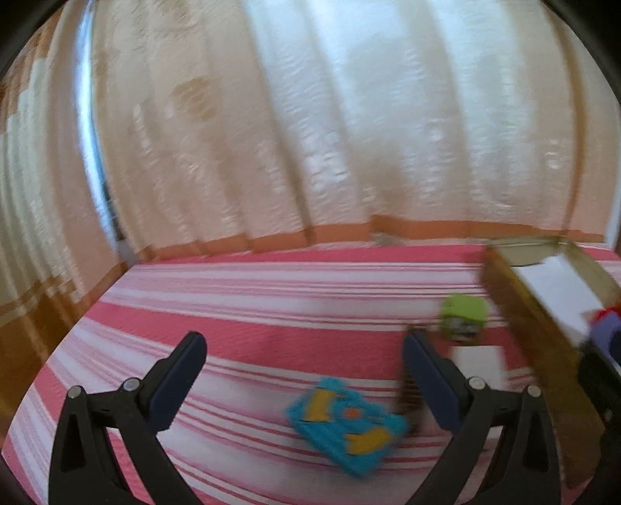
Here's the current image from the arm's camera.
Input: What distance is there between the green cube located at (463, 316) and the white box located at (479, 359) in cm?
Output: 4.3
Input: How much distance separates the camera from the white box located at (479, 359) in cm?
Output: 12.4
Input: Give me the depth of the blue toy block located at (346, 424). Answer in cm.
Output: 10.9
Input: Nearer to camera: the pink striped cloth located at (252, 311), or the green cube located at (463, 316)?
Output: green cube
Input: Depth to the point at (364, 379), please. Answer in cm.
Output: 16.4
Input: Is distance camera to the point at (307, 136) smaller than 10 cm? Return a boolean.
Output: false
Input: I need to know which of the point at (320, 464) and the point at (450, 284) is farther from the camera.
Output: point at (450, 284)
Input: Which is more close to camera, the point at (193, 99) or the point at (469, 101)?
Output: point at (469, 101)
